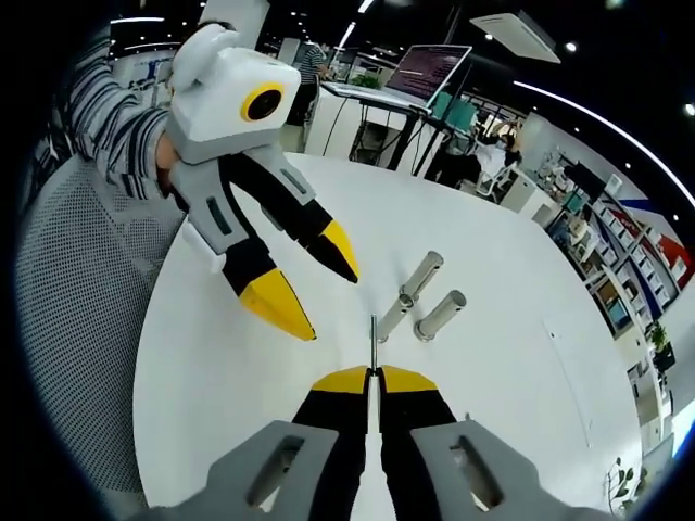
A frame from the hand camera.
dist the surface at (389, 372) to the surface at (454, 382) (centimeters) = 14.4
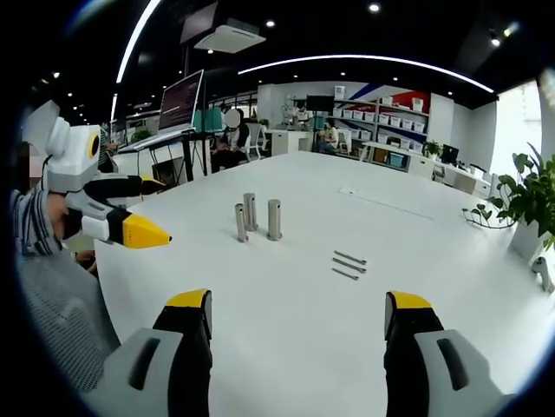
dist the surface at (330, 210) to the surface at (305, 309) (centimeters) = 25.8
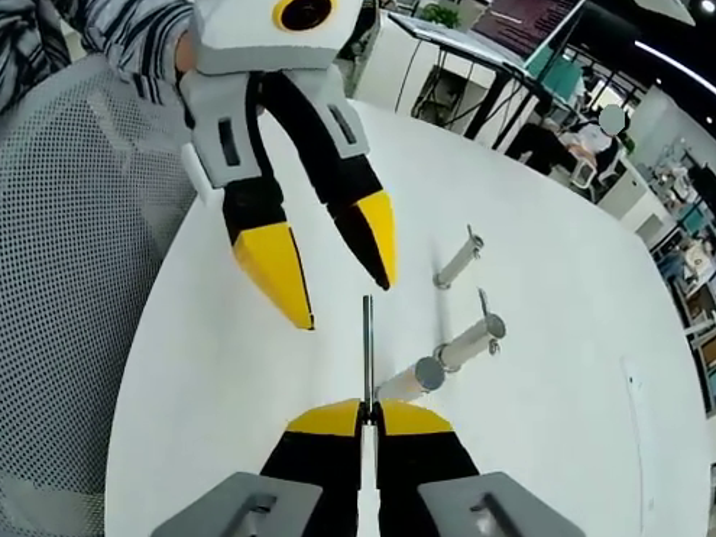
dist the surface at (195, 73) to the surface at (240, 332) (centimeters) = 16.5
